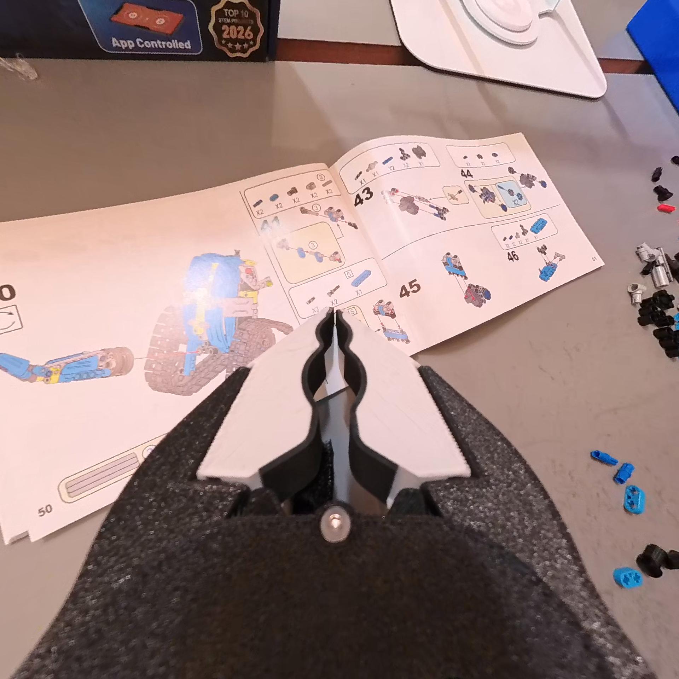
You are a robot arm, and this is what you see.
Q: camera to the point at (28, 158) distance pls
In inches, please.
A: 5.4 in
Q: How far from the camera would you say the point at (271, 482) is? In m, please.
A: 0.064 m
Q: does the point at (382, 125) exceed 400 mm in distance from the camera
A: no
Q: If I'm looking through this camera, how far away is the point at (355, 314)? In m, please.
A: 0.159 m
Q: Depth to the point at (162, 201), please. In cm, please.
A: 14.9 cm
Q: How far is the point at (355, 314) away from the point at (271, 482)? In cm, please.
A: 10.7 cm
